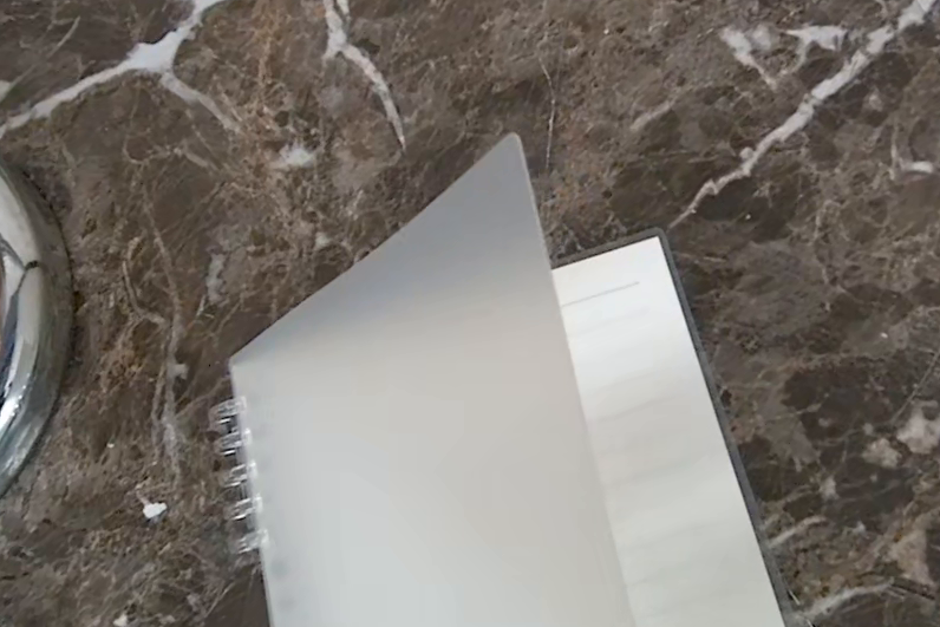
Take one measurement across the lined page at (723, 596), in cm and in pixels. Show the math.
Real span ≈ 4.3 cm
Opposite edges: (634, 620), (772, 584)
Apparent span = √((772 - 634)² + (620 - 584)²) = 143 px
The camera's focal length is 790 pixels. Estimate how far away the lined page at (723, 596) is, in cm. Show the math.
Depth = focal length × real span / apparent span = 790 × 4.3 / 143 = 23.8 cm
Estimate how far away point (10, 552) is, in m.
0.250
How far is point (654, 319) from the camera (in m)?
0.260
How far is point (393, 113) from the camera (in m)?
0.284
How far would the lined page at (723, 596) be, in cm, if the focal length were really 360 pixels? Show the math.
Depth = focal length × real span / apparent span = 360 × 4.3 / 143 = 10.8 cm
